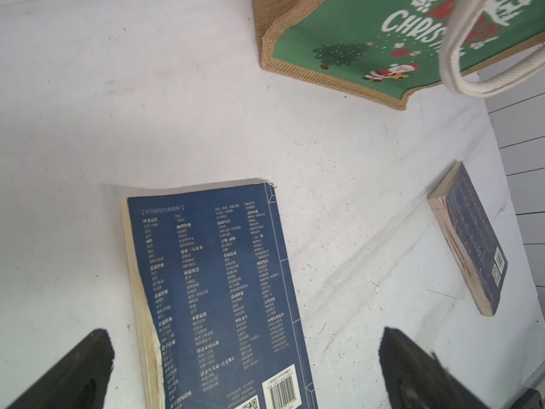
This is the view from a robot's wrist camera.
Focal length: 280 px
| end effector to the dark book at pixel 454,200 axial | 11.1 in |
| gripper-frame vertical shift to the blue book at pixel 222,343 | down by 3.7 in |
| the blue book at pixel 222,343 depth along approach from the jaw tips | 2.6 in |
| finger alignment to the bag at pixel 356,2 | right by 3.5 in, then up by 4.3 in |
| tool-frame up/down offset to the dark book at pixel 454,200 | down by 4.3 in |
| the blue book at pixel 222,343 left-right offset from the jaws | left by 0.5 in |
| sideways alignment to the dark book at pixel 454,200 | right by 12.1 in |
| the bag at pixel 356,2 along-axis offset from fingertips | 7.4 in |
